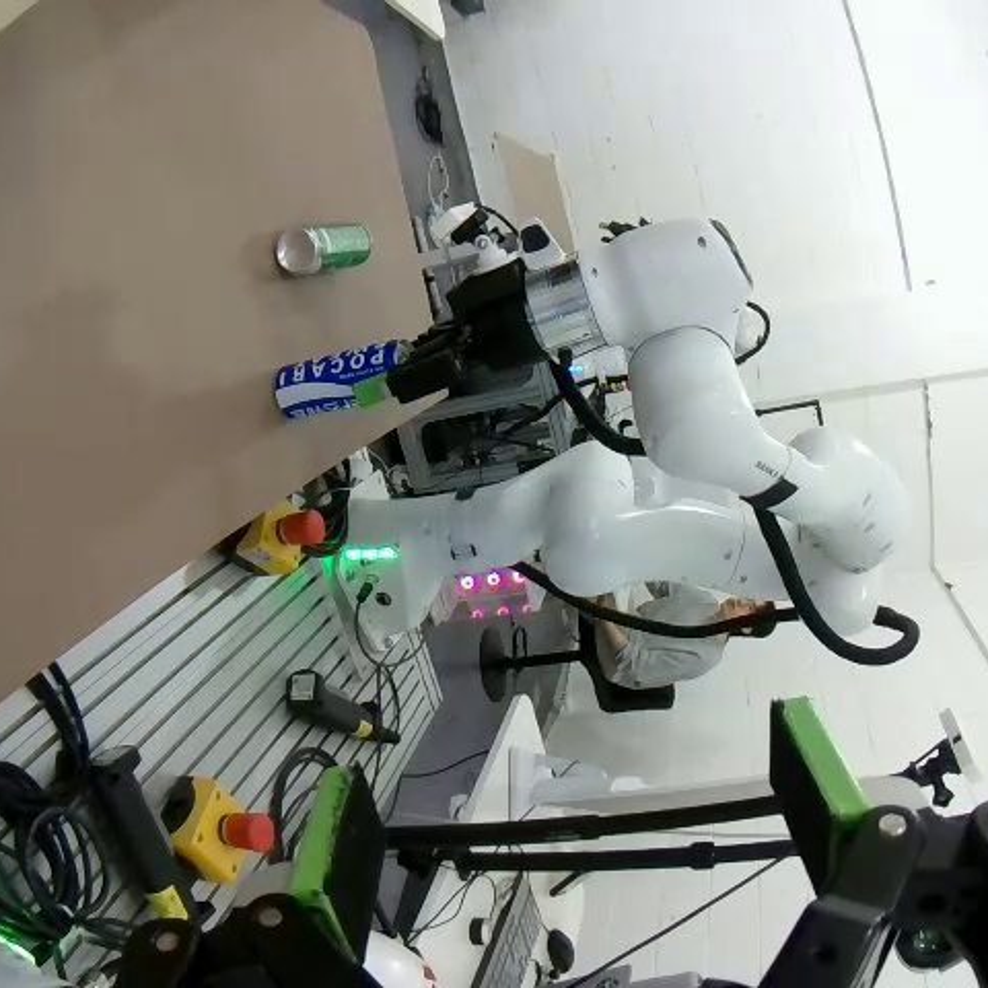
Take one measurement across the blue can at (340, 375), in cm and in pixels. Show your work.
Actual span ~ 5.0 cm
Edge pixels: (336, 354), (347, 407)
Span in pixels = sqrt((347 - 336)**2 + (407 - 354)**2) = 54 px
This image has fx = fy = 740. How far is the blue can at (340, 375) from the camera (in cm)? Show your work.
Depth = focal length * actual span / span in pixels = 740 * 5.0 / 54 = 68.5 cm
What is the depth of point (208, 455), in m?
0.568
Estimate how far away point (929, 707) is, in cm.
300.5
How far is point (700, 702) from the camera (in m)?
3.721
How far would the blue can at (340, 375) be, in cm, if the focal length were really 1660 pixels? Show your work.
Depth = focal length * actual span / span in pixels = 1660 * 5.0 / 54 = 153.7 cm
